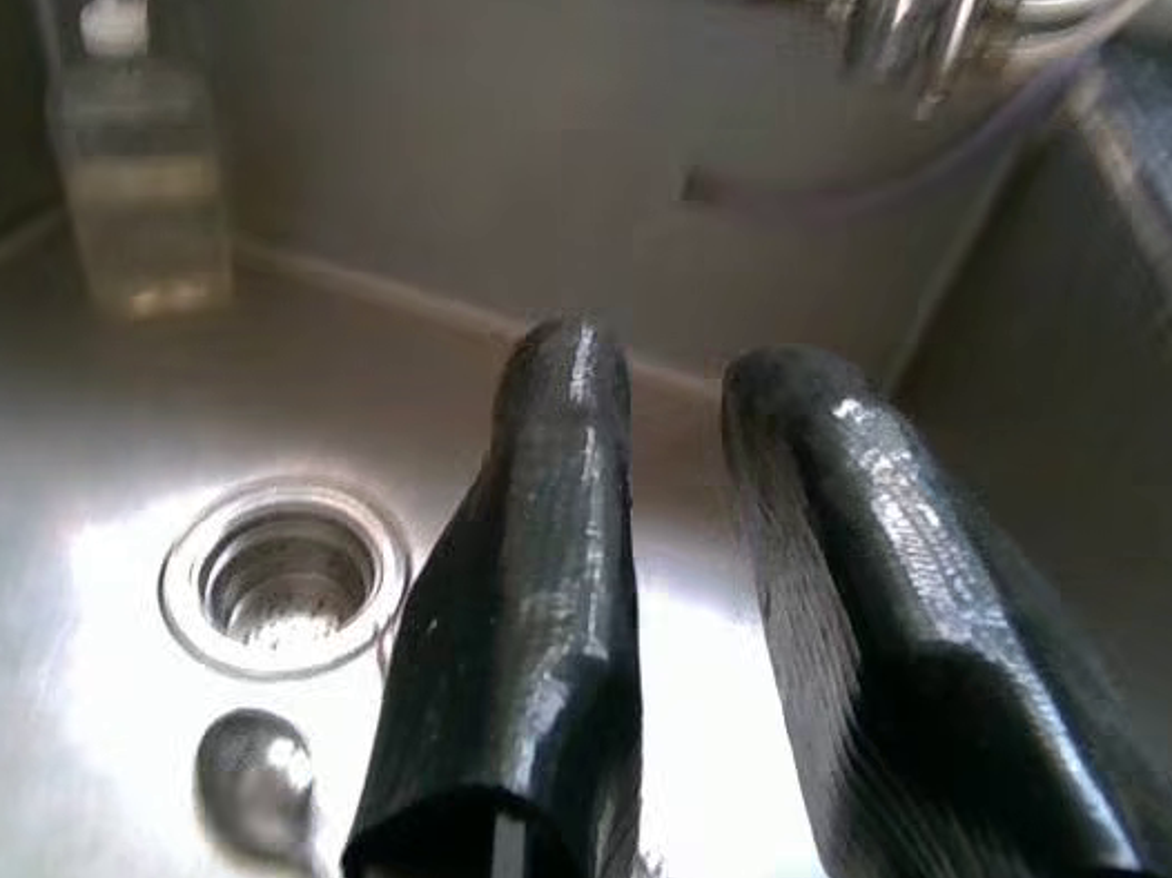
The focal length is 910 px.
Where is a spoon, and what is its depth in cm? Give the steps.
Location: (259, 772)
Endpoints: (206, 824), (315, 801)
Apparent size = √((315 - 206)² + (824 - 801)²) = 111 px
Physical size ≈ 3.9 cm
Distance from the camera = focal length · physical size / apparent size = 910 · 3.9 / 111 = 32.0 cm
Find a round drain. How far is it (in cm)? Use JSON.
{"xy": [281, 576], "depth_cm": 41.4}
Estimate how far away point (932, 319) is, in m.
0.44
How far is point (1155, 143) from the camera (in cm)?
32.4
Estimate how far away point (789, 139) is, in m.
0.42
